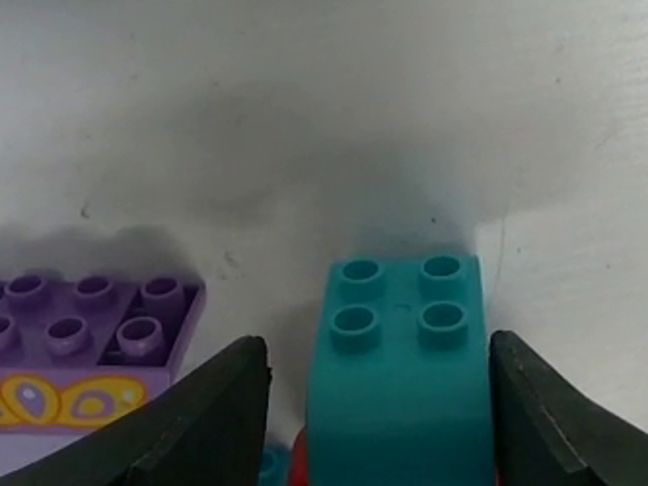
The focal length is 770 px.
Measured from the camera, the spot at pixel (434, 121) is 6.3 in away.
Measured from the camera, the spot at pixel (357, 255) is 7.1 in away.
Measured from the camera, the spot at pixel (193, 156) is 6.8 in away.
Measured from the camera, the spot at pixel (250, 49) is 6.2 in away.
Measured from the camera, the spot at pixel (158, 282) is 7.3 in away.
